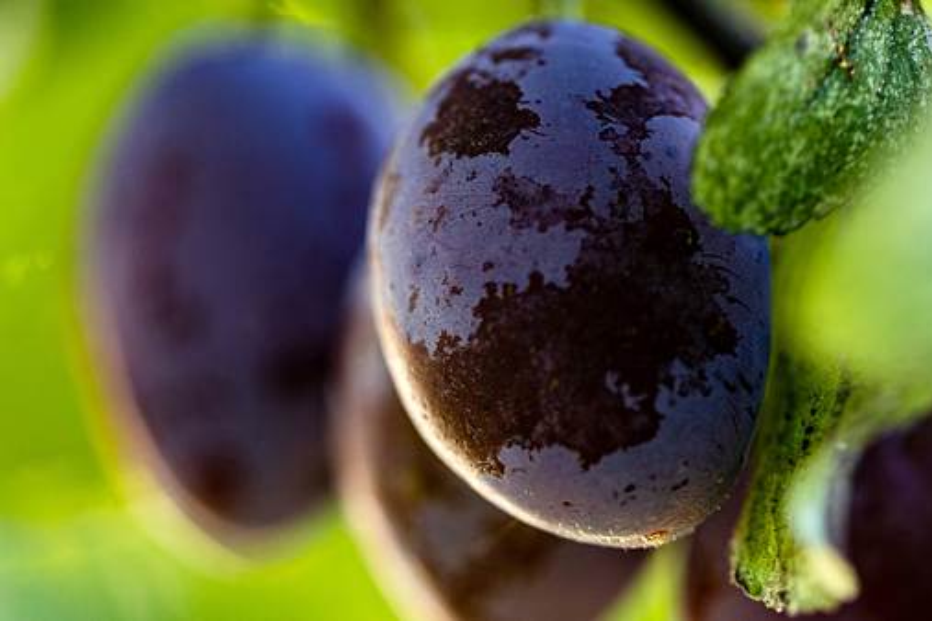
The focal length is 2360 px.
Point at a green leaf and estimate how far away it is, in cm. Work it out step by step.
Pixel: (809, 458)
Edge pixels: (791, 612), (824, 223)
Apparent span = √((824 − 791)² + (612 − 223)²) = 390 px
Physical span ≈ 3.1 cm
Distance from the camera = focal length × physical span ÷ apparent span = 2360 × 3.1 ÷ 390 = 18.8 cm
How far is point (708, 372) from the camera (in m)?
0.20
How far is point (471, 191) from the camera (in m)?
0.20
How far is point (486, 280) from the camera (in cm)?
20.0
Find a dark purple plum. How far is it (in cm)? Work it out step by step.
Pixel: (568, 291)
Edge pixels: (506, 33), (635, 544)
Apparent span = √((635 − 506)² + (544 − 33)²) = 527 px
Physical span ≈ 4.5 cm
Distance from the camera = focal length × physical span ÷ apparent span = 2360 × 4.5 ÷ 527 = 20.2 cm
